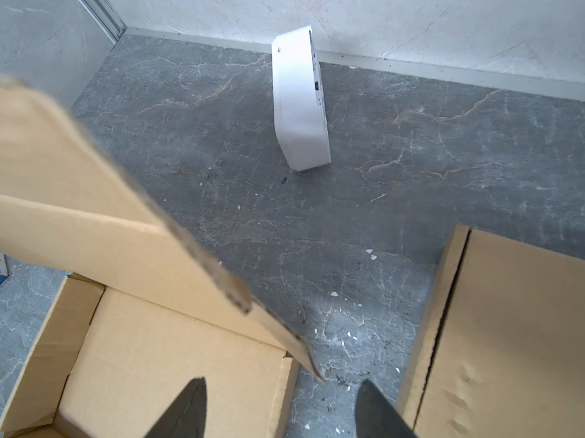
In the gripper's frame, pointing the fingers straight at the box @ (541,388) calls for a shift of 16.1 centimeters right and 6.2 centimeters down.
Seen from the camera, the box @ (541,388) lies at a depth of 16.4 centimeters.
